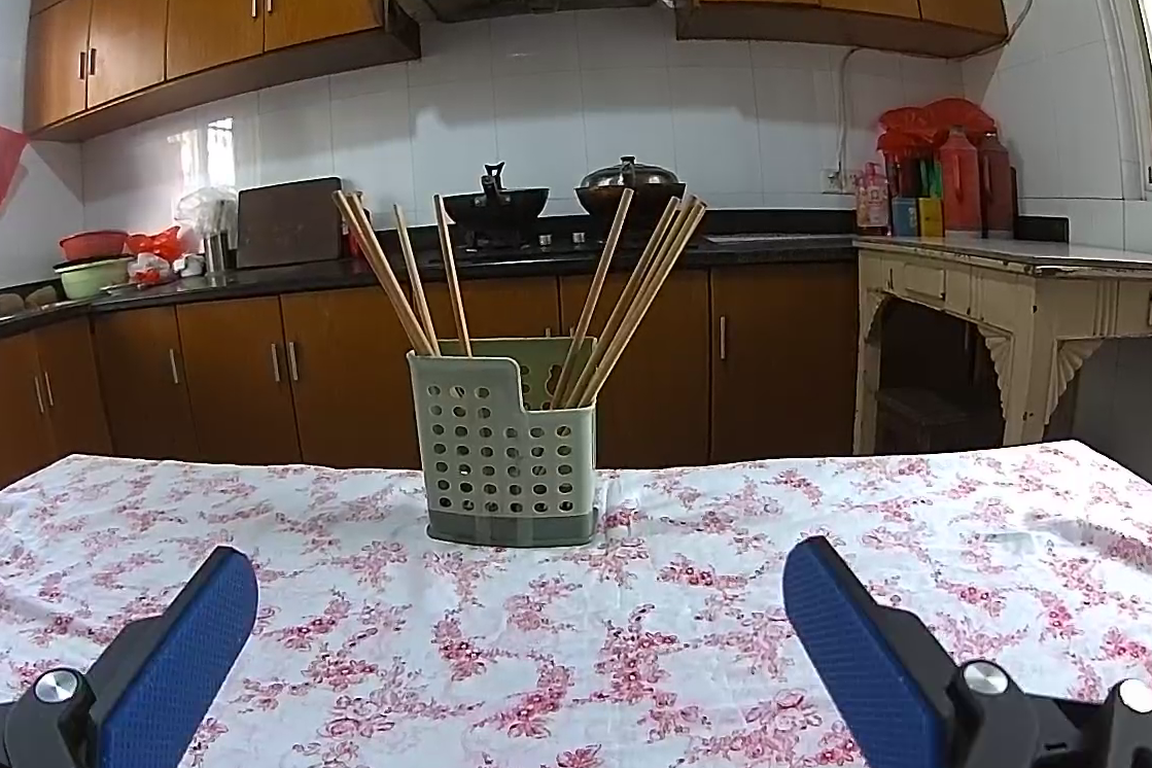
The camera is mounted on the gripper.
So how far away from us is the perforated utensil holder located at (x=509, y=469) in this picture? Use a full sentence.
The depth of the perforated utensil holder located at (x=509, y=469) is 17.3 in.
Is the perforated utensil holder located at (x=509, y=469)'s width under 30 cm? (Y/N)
Y
